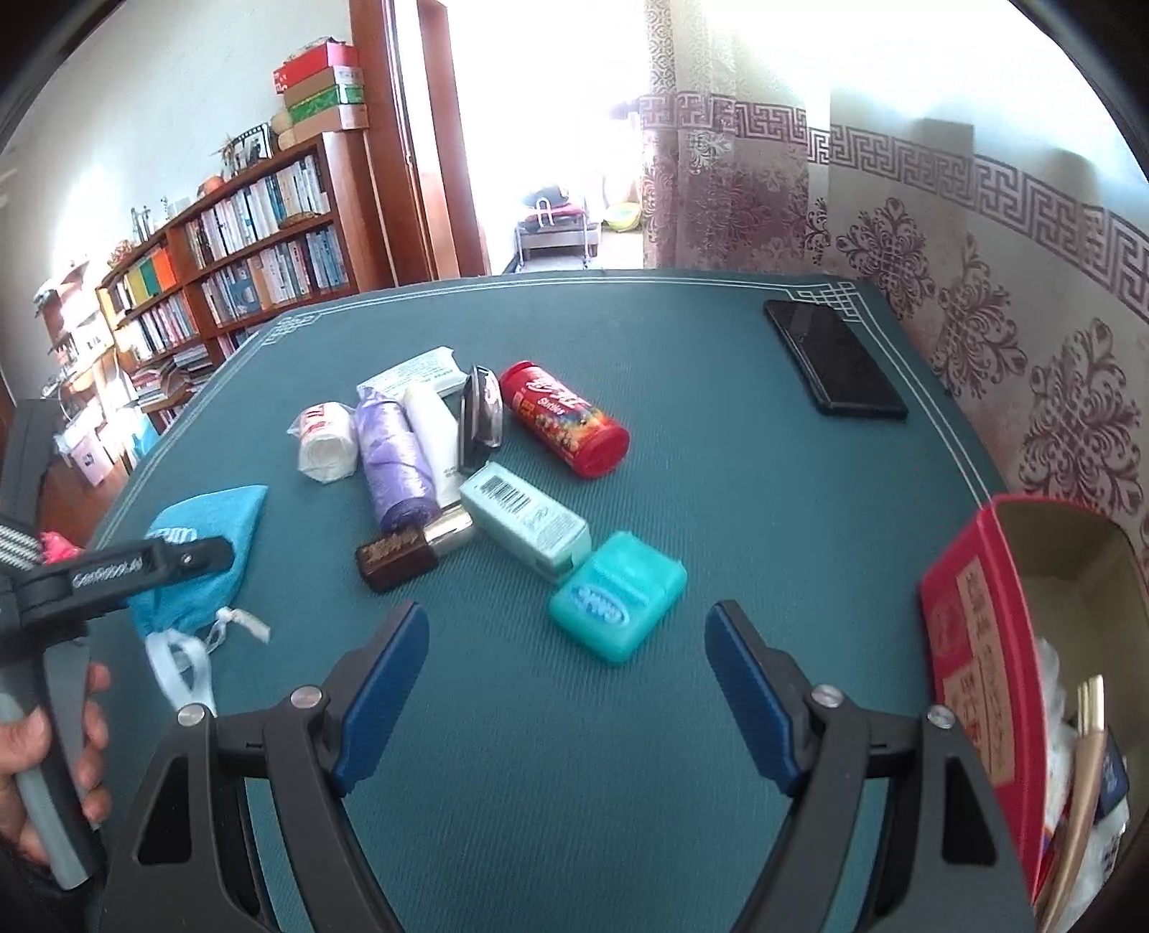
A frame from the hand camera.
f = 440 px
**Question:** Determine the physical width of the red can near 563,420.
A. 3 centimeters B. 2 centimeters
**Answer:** A. 3 centimeters

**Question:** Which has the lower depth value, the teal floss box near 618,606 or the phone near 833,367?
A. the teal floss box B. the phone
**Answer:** A. the teal floss box

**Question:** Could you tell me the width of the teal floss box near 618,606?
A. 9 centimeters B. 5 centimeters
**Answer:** B. 5 centimeters

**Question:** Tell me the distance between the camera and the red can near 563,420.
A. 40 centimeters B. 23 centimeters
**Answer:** B. 23 centimeters

